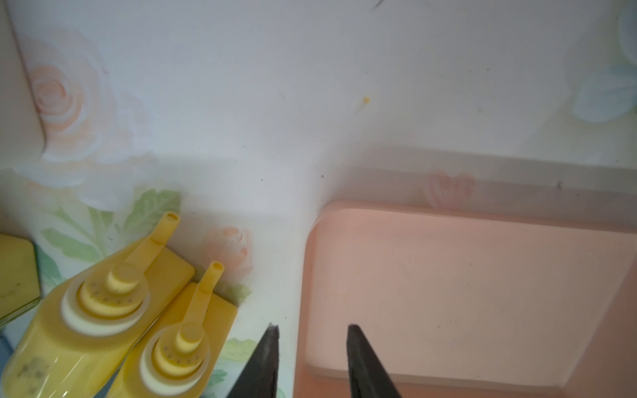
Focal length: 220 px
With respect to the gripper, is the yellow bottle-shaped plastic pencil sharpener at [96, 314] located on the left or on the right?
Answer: left
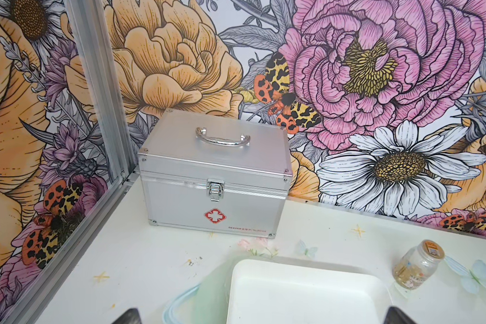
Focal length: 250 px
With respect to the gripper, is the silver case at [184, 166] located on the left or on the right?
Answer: left
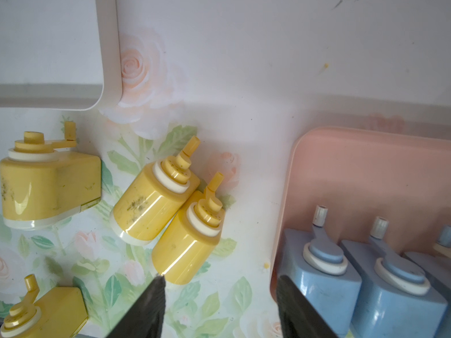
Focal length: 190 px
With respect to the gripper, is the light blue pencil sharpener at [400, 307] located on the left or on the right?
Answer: right
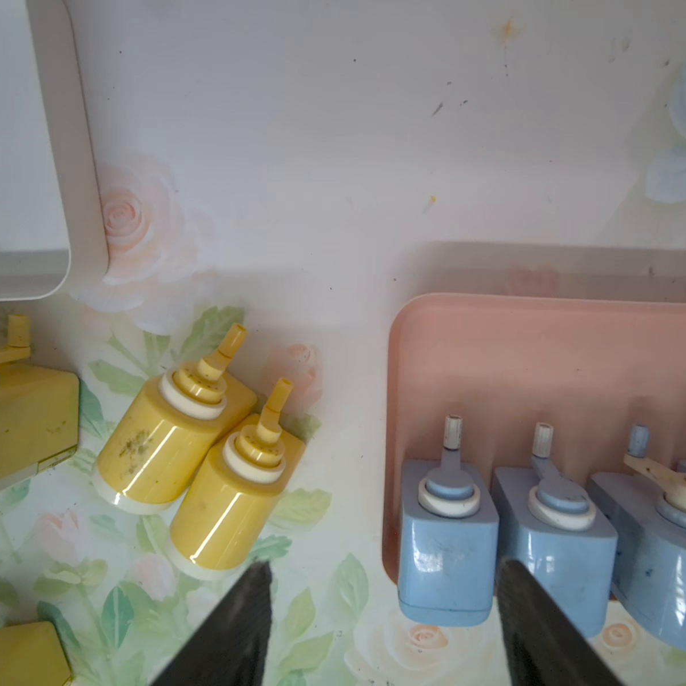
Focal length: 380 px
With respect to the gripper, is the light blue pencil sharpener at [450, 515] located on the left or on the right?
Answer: right
